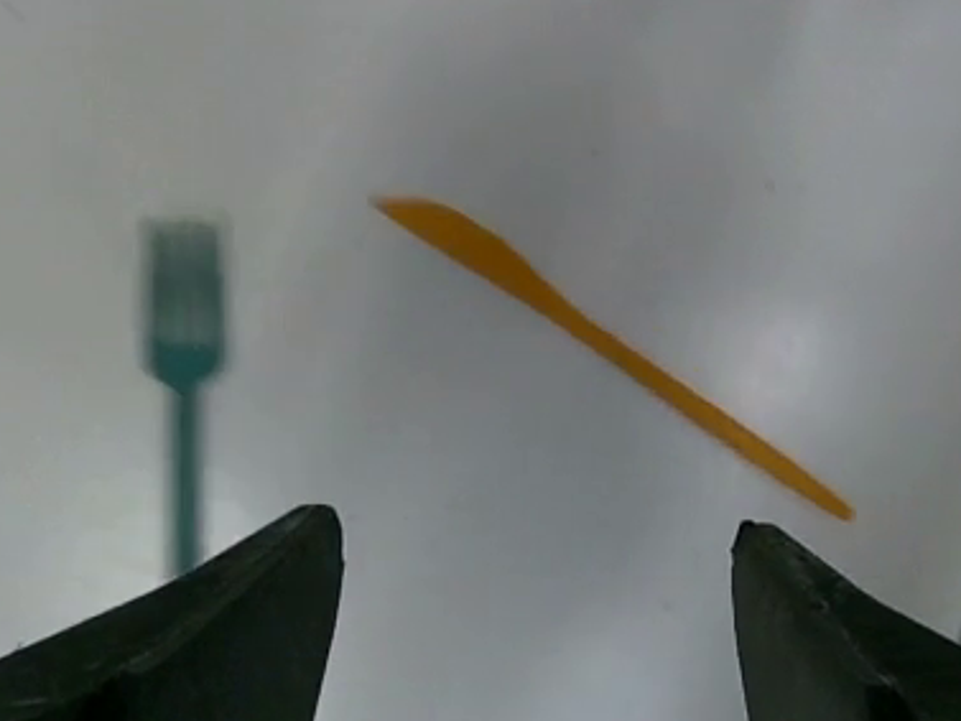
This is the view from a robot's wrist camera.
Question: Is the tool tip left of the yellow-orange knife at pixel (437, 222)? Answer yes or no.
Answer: no

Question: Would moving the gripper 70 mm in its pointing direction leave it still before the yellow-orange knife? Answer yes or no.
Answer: yes

